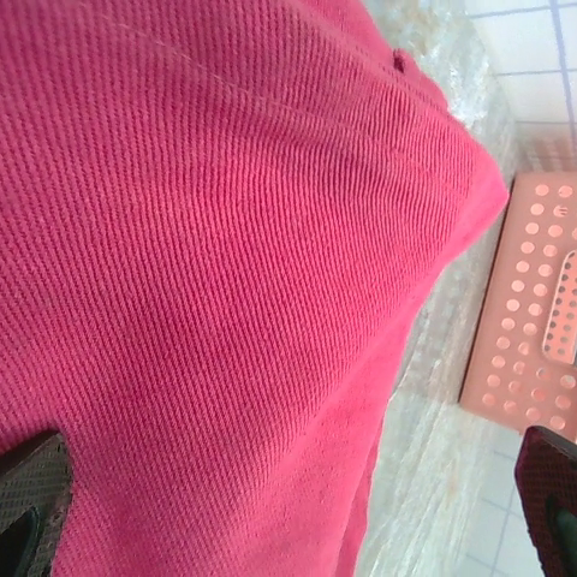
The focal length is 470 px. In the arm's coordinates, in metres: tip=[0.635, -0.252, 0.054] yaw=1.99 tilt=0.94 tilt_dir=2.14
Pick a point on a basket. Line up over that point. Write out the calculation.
Basket: at (558, 313)
Going straight down, the gripper lands at: (237, 428)
Offset right in the image ≈ 0.290 m
Offset up in the image ≈ -0.064 m (measured parallel to the ground, though from here the point appears above the landing spot)
Image right, in the arm's axes = (cos(yaw), sin(yaw)) = (cos(1.99), sin(1.99)) = (-0.407, 0.913)
Image up, in the arm's axes = (-sin(yaw), cos(yaw)) = (-0.913, -0.407)
Move = offset right × image right + offset up × image up = 0.290 × (-0.407, 0.913) + (-0.064) × (-0.913, -0.407) = (-0.060, 0.291) m
Goal = tip + move = (0.635, -0.252) + (-0.060, 0.291) = (0.575, 0.039) m
Length of the move = √((-0.060)² + 0.291²) = 0.297 m
Already lined up (within 0.02 m)? 0.297 ≥ 0.02, so no
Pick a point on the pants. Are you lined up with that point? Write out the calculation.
Pants: at (178, 242)
Going straight down, the gripper lands at: (237, 428)
Offset right in the image ≈ -0.003 m
Offset up in the image ≈ 0.042 m
Image right, in the arm's axes = (cos(yaw), sin(yaw)) = (cos(1.99), sin(1.99)) = (-0.407, 0.913)
Image up, in the arm's axes = (-sin(yaw), cos(yaw)) = (-0.913, -0.407)
Move = offset right × image right + offset up × image up = -0.003 × (-0.407, 0.913) + 0.042 × (-0.913, -0.407) = (-0.037, -0.020) m
Goal = tip + move = (0.635, -0.252) + (-0.037, -0.020) = (0.598, -0.272) m
Length of the move = √((-0.037)² + (-0.020)²) = 0.042 m
Lined up (within 0.02 m)? 0.042 ≥ 0.02, so no
